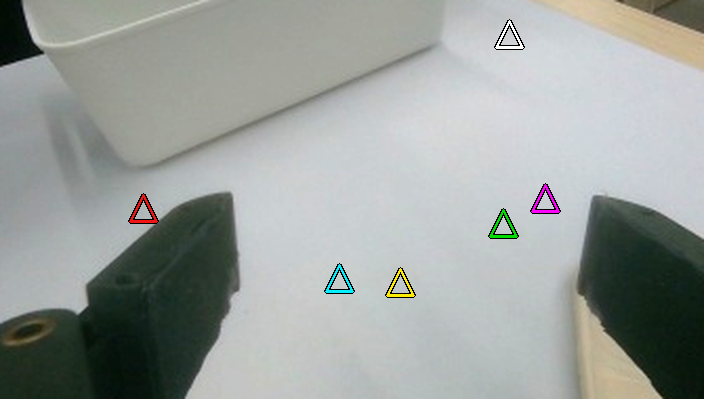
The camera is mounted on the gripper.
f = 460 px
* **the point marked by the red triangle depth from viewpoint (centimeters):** 27.8
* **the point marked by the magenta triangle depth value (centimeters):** 25.6
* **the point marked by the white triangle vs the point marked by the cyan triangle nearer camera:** point marked by the cyan triangle
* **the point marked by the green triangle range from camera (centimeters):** 24.8
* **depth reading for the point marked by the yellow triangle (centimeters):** 22.9
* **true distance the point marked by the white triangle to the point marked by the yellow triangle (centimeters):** 26.1
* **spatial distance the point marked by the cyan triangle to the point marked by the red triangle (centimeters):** 13.1
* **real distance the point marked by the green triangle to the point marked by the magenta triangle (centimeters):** 3.2
